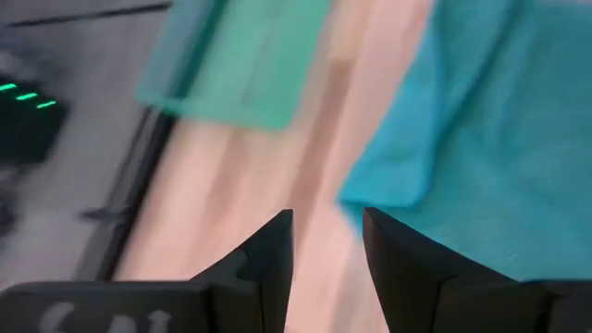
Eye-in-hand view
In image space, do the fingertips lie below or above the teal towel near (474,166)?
Below
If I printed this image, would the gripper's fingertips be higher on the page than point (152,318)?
Yep
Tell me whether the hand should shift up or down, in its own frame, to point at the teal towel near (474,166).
Down
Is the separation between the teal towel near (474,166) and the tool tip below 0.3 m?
Yep
